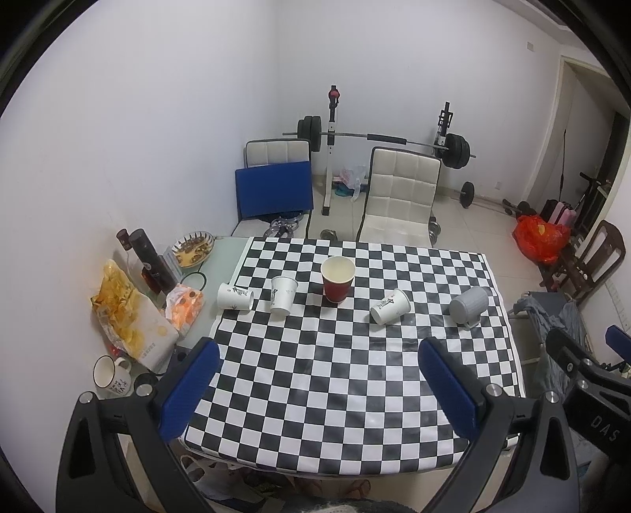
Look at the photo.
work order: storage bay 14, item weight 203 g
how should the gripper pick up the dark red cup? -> close gently around its sides and keep it level, since it could be squashed or tipped over.
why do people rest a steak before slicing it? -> so it holds onto more of its juices
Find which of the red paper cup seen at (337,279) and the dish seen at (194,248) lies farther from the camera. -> I think the dish.
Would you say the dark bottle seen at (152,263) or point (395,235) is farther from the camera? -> Point (395,235) is the more distant one.
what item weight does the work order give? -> 203 g
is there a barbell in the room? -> yes, by the back wall
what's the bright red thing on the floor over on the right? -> it looks like a red plastic bag with something in it.
